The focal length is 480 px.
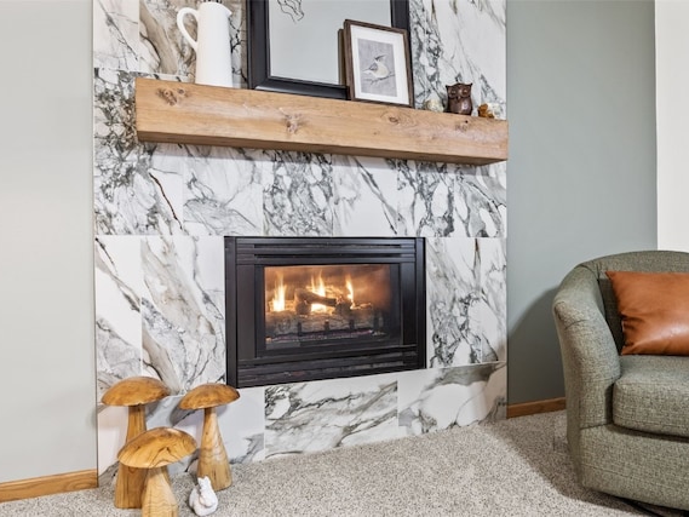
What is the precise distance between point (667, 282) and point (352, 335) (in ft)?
4.43

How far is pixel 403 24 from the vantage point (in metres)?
2.20

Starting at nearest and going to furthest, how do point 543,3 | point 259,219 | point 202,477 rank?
point 202,477 < point 259,219 < point 543,3

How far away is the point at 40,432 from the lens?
172 cm

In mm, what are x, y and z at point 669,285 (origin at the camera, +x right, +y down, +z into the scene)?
(1357, 112, 2047)

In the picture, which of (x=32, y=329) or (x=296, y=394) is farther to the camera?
(x=296, y=394)

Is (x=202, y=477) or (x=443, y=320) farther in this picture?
(x=443, y=320)

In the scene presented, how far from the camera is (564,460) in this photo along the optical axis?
198cm

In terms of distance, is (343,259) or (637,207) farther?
(637,207)

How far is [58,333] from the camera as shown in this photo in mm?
1734

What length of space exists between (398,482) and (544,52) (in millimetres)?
2318

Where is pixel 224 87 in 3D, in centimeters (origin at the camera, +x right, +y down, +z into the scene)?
(-44, -62, 173)

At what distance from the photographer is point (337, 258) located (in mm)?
2109

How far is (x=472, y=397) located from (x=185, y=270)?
1.50 meters

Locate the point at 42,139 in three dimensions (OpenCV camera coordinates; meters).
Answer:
(-1.09, -0.43, 1.71)

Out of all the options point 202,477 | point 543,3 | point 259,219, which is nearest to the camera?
point 202,477

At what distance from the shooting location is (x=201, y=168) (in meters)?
1.90

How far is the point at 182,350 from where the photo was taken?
1.87 metres

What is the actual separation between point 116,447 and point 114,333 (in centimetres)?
43

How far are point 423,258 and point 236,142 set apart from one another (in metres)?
1.01

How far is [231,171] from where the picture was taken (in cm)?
194

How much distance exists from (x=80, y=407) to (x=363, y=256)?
127cm

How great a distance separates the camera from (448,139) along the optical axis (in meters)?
2.09
